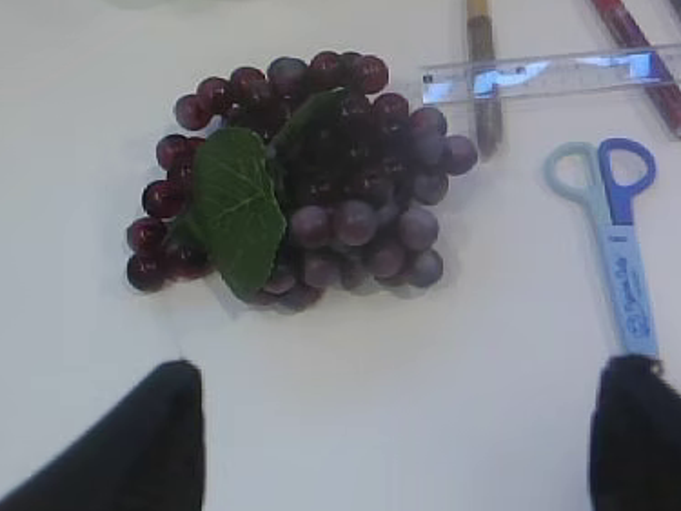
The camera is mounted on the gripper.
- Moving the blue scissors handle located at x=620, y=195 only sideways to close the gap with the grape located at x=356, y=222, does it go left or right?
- left
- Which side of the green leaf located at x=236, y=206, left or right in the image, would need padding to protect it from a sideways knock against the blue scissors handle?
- right
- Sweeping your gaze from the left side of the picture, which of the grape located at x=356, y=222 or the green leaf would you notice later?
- the grape
